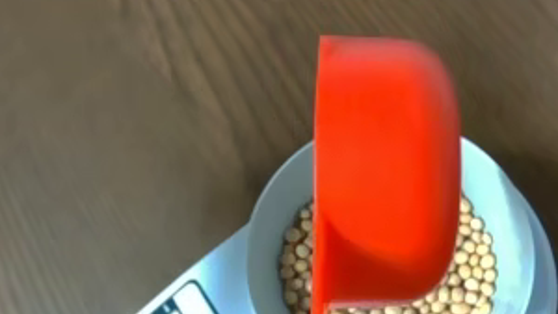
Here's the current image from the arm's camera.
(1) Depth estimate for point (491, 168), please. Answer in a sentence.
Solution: From where the picture was taken, point (491, 168) is about 243 millimeters away.
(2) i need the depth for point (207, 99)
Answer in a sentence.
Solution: Judging by eye, point (207, 99) is 394 millimeters from the camera.
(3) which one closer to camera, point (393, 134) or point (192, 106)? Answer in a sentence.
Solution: Point (393, 134) and point (192, 106) differ in depth, and the closer of them is point (393, 134).
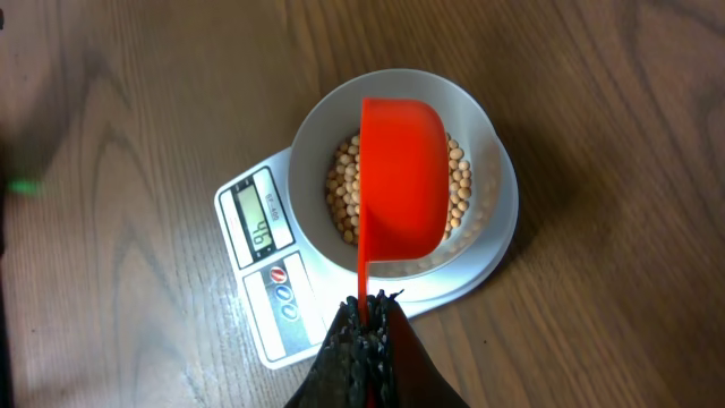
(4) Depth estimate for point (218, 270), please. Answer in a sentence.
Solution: From where the picture was taken, point (218, 270) is about 312 millimeters away.
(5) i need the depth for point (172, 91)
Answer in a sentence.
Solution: Judging by eye, point (172, 91) is 361 millimeters from the camera.
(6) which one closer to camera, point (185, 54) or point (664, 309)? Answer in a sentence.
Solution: Point (185, 54) and point (664, 309) differ in depth, and the closer of them is point (664, 309).
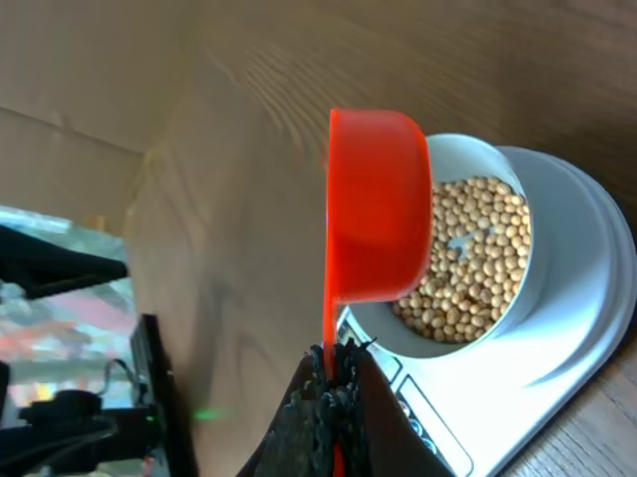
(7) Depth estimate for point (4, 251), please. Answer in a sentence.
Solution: From where the picture was taken, point (4, 251) is about 254 millimeters away.
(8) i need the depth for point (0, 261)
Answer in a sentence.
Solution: Judging by eye, point (0, 261) is 254 millimeters from the camera.
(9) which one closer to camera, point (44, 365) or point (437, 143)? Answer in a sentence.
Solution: Point (44, 365) and point (437, 143) differ in depth, and the closer of them is point (437, 143).
